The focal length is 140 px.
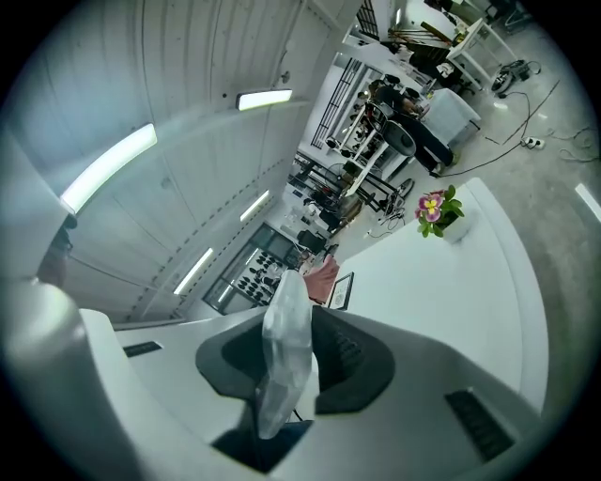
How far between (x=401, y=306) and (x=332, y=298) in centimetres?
40.8

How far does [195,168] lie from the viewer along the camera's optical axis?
1.670 m

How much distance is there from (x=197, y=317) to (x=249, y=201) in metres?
3.741

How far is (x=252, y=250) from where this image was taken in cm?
425.8

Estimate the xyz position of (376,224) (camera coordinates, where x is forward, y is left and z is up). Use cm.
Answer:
(275.8, -156.6, 30.6)

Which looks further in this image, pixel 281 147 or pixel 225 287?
pixel 225 287

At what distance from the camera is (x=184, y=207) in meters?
1.945

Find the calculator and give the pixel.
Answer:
[285, 357]

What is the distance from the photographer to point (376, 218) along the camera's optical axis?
2.928 m

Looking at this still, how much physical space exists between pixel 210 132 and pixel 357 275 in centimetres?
233.9

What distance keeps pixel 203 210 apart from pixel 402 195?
3.844 metres

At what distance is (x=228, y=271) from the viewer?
4.057 meters

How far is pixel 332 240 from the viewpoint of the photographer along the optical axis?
4.497 meters

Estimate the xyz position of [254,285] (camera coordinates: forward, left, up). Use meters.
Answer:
(4.117, 1.421, -1.427)

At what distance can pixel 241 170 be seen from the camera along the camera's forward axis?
2681 millimetres

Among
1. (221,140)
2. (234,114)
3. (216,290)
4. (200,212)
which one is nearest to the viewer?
(234,114)

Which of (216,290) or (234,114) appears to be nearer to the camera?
(234,114)

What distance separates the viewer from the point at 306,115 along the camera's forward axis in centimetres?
295.5
